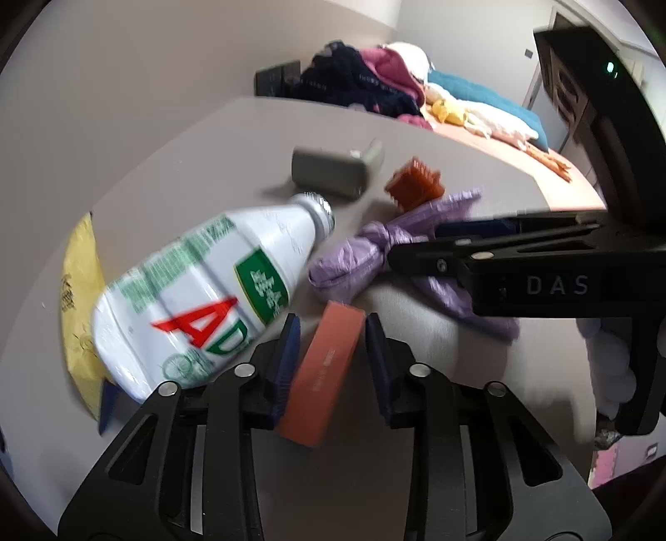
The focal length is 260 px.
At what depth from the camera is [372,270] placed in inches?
5.63

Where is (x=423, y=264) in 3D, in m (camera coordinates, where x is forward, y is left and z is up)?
(0.115, -0.042, 0.001)

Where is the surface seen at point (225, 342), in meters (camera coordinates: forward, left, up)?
(0.099, 0.046, -0.033)

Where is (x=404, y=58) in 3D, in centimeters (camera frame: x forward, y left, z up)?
(122.6, -46.6, 136.0)

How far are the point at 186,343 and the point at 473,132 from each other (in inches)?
60.61

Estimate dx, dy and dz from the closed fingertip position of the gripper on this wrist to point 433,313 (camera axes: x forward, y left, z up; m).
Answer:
(0.013, -0.060, 0.006)

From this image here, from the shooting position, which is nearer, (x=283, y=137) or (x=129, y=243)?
(x=129, y=243)

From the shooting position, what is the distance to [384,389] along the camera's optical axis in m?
0.072

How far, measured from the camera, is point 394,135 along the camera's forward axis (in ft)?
0.938

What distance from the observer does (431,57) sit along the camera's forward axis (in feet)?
6.030

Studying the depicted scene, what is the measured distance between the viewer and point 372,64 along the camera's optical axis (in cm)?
40.9

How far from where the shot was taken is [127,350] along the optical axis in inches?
2.92

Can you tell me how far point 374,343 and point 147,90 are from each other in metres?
0.325

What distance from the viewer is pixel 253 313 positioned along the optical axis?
0.106 metres

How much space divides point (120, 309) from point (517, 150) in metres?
1.744

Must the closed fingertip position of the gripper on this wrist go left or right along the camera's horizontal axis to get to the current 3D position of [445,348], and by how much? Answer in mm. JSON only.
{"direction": "right", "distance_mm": 64}

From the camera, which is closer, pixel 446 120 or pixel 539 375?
pixel 539 375

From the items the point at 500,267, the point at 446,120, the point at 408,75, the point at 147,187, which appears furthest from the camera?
the point at 446,120

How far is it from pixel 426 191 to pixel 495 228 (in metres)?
0.053

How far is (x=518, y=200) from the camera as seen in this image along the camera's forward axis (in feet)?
0.787

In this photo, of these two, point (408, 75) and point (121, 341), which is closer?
point (121, 341)

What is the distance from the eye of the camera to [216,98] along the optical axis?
0.961ft

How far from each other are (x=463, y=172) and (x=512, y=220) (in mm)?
148

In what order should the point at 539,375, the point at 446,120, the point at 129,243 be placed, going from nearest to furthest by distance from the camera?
1. the point at 539,375
2. the point at 129,243
3. the point at 446,120

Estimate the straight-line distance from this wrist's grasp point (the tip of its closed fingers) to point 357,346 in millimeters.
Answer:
15

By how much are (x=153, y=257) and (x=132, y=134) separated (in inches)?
8.45

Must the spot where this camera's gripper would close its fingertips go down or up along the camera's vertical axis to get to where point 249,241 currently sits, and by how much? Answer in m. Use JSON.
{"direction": "up", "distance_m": 0.045}
